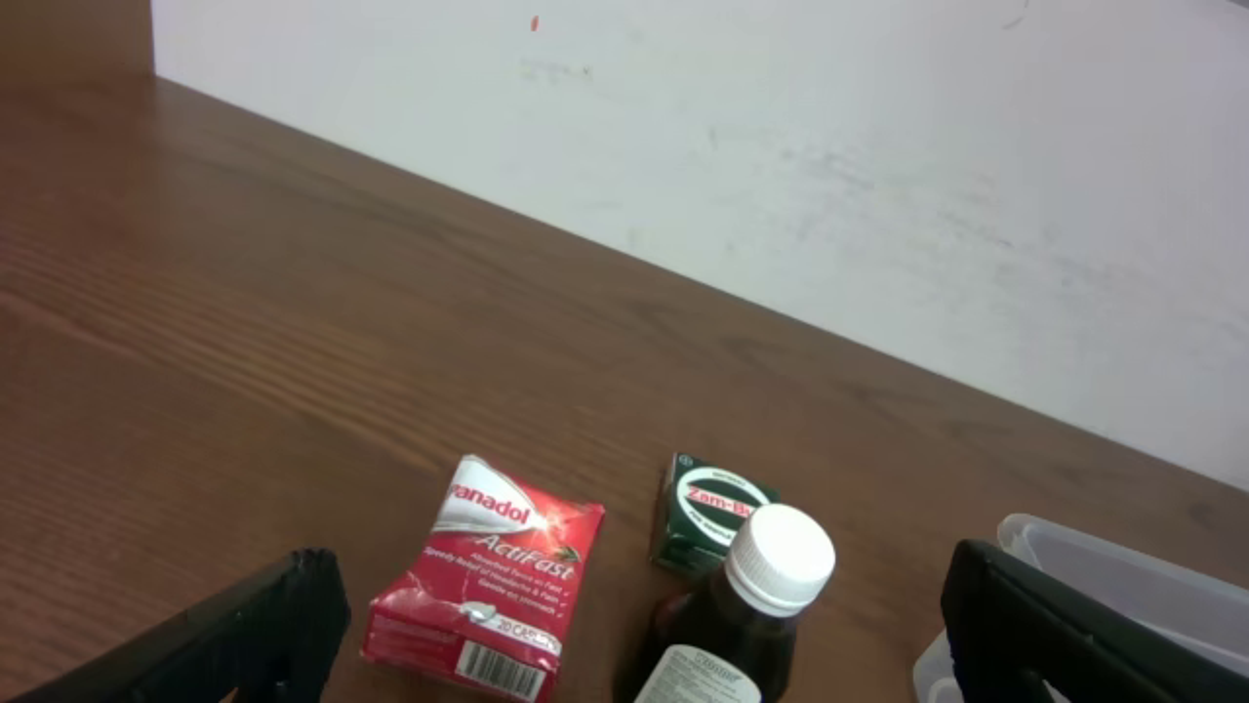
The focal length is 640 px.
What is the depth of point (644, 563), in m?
0.32
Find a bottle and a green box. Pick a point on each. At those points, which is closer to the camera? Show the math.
Bottle: pixel (723, 635), depth ≈ 20.4 cm
Green box: pixel (709, 498), depth ≈ 33.3 cm
Depths: 20.4 < 33.3
Closer to the camera: bottle
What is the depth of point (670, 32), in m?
0.54
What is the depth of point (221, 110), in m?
0.62
